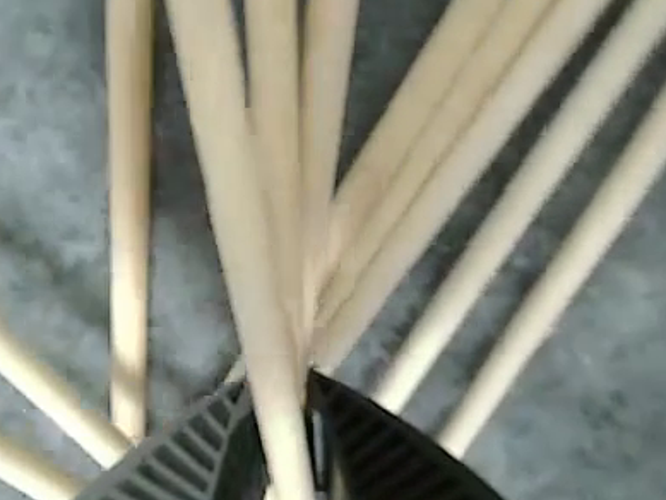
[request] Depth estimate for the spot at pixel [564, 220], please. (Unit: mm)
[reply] 121
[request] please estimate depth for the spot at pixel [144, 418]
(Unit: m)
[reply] 0.141
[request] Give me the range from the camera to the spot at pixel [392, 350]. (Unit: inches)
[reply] 5.3
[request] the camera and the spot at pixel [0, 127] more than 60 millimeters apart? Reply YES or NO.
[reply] YES
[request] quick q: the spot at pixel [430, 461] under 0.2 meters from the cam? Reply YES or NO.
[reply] YES
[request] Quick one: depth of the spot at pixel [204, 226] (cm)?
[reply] 12.5
